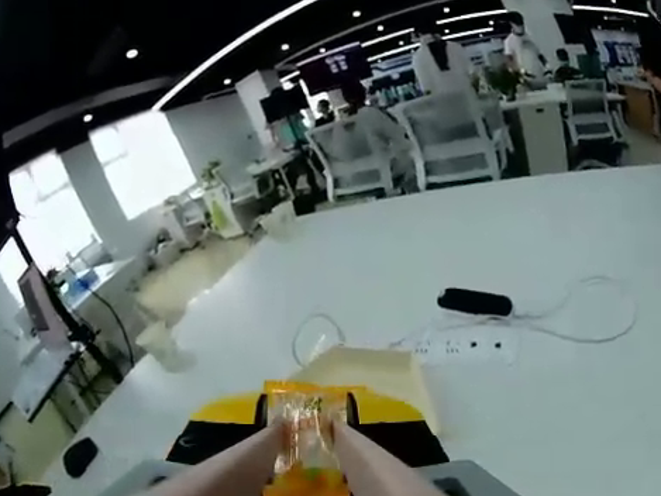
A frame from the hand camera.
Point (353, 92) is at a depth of 1.9 m.
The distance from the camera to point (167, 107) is 4.5 m.
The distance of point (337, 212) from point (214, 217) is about 3.3 m.
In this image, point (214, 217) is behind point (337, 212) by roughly 2.9 m.
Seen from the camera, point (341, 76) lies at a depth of 2.3 m.
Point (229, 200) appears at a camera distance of 3.6 m.
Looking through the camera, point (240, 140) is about 5.7 m away.
